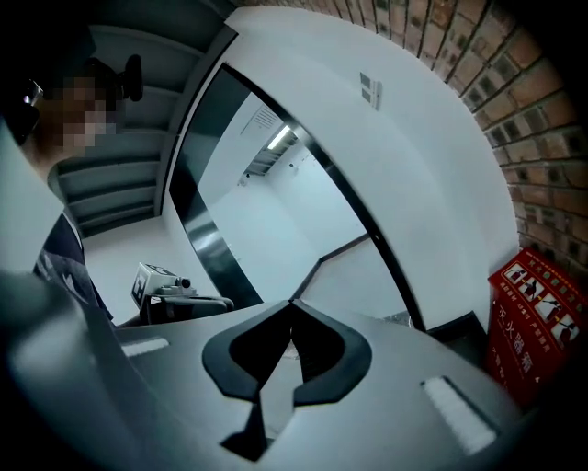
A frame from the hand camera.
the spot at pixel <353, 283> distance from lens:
1.93 m
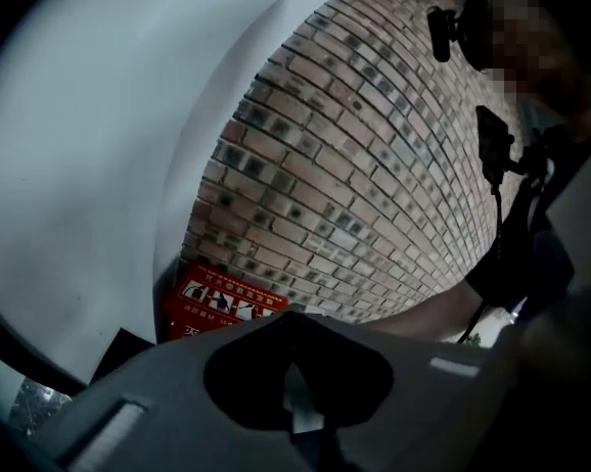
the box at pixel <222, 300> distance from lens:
0.41 m
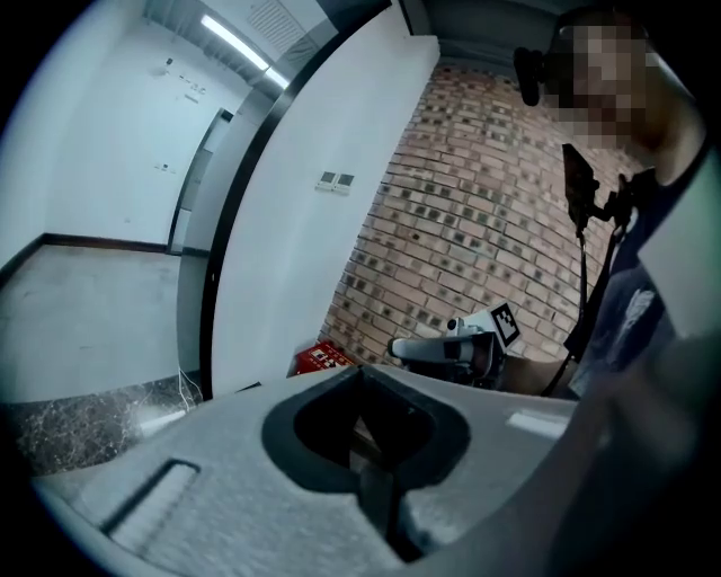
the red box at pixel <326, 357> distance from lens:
0.75 m
